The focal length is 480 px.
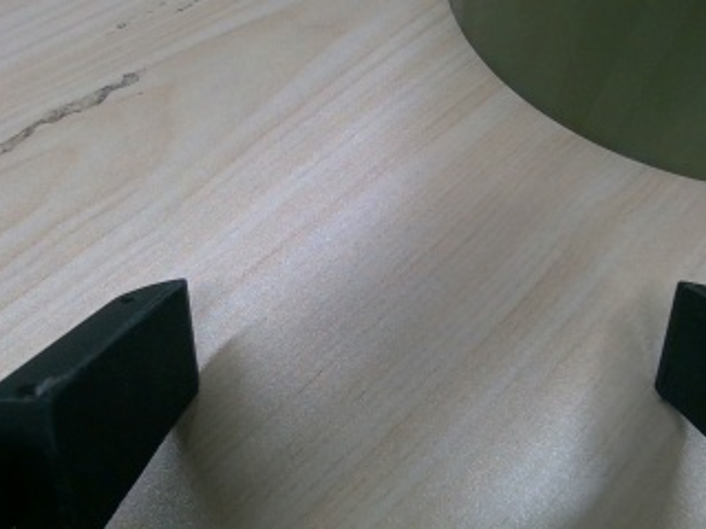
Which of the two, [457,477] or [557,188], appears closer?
[457,477]

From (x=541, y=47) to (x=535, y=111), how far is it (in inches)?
0.74

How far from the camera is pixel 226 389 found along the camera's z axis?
99mm

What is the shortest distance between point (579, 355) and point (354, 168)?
6.9 cm

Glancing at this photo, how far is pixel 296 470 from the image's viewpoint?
0.299 ft

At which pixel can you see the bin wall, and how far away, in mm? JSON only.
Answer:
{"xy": [665, 89], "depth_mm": 97}

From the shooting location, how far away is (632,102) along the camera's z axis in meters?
0.104

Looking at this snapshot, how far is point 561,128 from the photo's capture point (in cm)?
12.4

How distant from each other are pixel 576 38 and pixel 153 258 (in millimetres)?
108

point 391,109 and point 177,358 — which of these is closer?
point 177,358

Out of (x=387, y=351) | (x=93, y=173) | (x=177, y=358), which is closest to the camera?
(x=177, y=358)

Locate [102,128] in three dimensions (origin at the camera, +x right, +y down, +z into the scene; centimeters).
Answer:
(-6.7, -3.6, 13.2)

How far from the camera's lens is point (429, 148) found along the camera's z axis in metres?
0.124

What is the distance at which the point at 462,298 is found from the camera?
0.105 m

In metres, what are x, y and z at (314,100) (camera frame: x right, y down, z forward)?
(-0.010, -0.045, 0.133)

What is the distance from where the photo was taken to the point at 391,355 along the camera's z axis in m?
0.100

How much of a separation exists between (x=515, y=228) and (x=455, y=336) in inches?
1.22

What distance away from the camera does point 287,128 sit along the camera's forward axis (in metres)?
0.129
